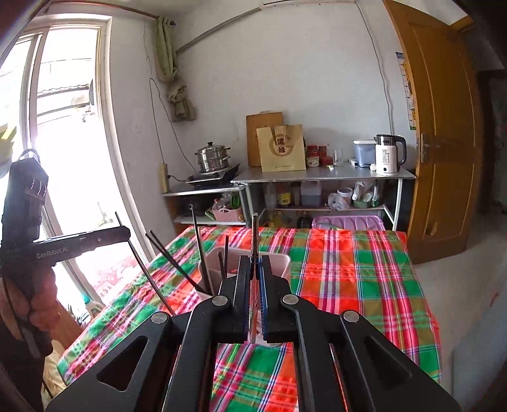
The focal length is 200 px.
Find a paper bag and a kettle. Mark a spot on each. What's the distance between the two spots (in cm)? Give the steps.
Paper bag: pixel (280, 143), depth: about 126.7 cm
Kettle: pixel (386, 149), depth: about 88.6 cm
Offset across the image: about 58.8 cm
Depth offset = 126.7 - 88.6 = 38.1 cm
Straight-line distance = sqrt(offset across the image^2 + depth offset^2) = sqrt(58.8^2 + 38.1^2) = 70.1 cm
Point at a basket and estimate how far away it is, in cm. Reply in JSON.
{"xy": [226, 215], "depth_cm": 141.2}
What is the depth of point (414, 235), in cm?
103.2
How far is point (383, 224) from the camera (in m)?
1.24
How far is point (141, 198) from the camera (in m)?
1.33
